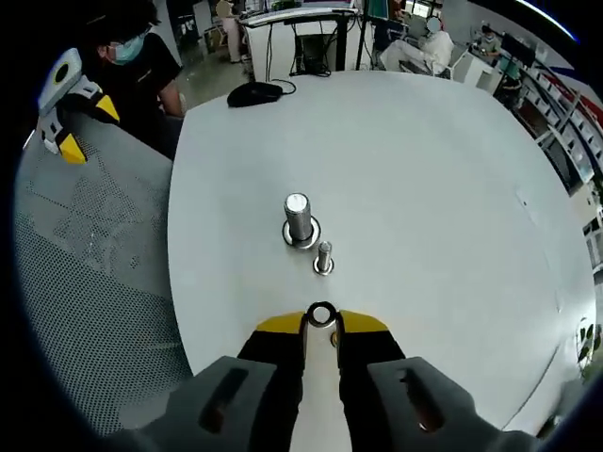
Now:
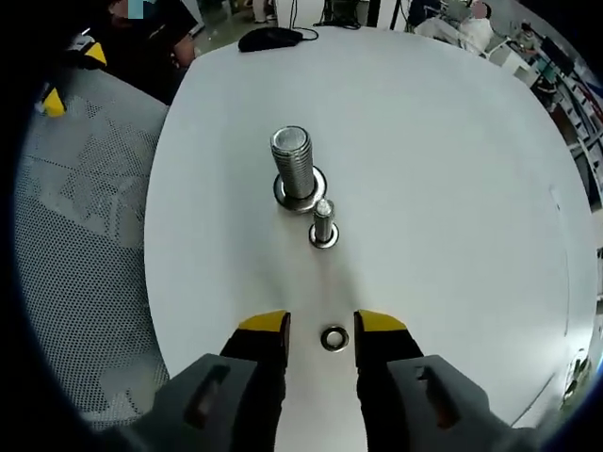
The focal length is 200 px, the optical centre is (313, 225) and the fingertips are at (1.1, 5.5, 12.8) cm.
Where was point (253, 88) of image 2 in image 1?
[248, 144]
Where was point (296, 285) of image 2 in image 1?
[307, 304]
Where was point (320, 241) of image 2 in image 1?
[322, 270]
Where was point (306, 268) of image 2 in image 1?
[313, 292]
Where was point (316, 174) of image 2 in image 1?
[312, 222]
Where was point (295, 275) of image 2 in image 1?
[305, 296]
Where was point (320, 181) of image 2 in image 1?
[315, 226]
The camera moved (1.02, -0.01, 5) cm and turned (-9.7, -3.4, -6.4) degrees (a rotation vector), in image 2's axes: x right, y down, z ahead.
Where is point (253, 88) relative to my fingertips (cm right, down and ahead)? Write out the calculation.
Match in image 1: (248, 144)
Lens distortion: too large to triangulate
Depth ~ 19.5 cm
Right of the camera ~ -7.3 cm
Down from the camera ~ -17.0 cm
Offset = (right, down, depth) - fingertips = (-7.3, -17.0, 19.5) - (1.1, 5.5, 12.8) = (-8.4, -22.5, 6.7) cm
Is that point where the fingertips would close? no
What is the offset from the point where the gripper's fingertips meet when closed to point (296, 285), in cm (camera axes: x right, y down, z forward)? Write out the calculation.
Match in image 1: (307, 304)
Lens distortion: too large to triangulate
Depth ~ 13.5 cm
Right of the camera ~ -1.2 cm
Down from the camera ~ 4.2 cm
Offset = (right, down, depth) - fingertips = (-1.2, 4.2, 13.5) - (1.1, 5.5, 12.8) = (-2.3, -1.3, 0.7) cm
Is that point where the fingertips would close? maybe
